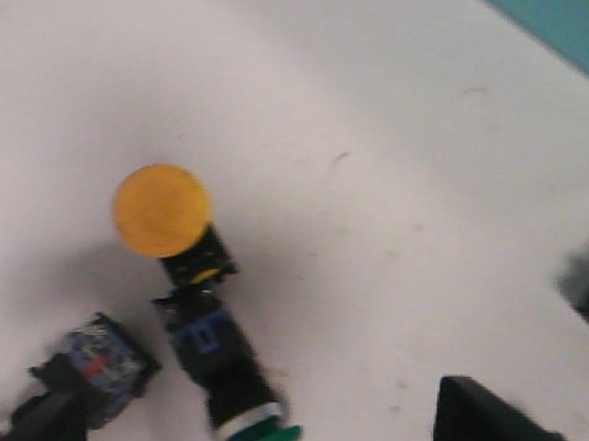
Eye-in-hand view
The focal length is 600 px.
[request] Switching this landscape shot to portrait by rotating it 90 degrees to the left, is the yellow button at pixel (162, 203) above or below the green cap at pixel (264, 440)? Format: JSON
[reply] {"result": "below"}
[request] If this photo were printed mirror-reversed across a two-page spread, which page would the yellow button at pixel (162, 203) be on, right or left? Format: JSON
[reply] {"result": "right"}
